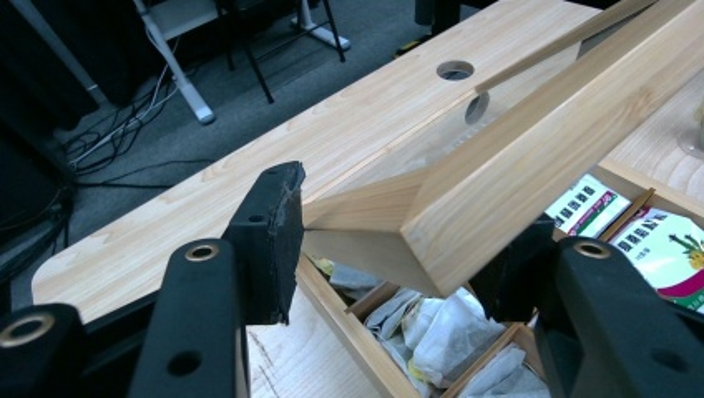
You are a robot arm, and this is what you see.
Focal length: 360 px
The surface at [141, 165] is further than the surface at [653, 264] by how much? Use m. The surface at [141, 165] is more remote from the camera than the surface at [653, 264] by 1.31 m.
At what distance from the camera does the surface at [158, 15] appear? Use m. The scene depth at the surface at [158, 15] is 1.64 m.
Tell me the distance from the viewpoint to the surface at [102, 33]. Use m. The distance between the lens and the surface at [102, 33] is 1.67 m.
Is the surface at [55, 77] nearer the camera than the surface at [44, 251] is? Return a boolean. False
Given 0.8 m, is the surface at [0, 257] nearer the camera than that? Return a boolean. False
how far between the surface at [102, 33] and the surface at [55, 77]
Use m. The estimated distance from the surface at [55, 77] to the surface at [102, 33] is 0.32 m.
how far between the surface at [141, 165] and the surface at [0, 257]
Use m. The real-world distance between the surface at [141, 165] and the surface at [0, 257] is approximately 0.55 m.
